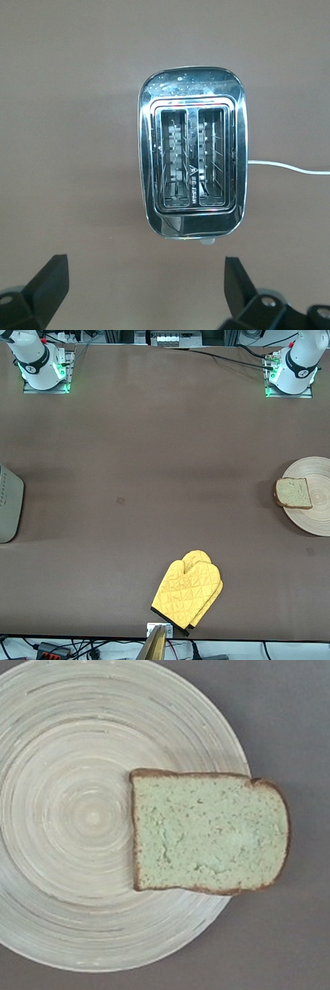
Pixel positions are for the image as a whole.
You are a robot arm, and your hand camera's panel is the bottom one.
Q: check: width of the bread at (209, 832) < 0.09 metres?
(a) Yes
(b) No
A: b
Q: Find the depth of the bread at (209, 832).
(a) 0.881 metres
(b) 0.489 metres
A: b
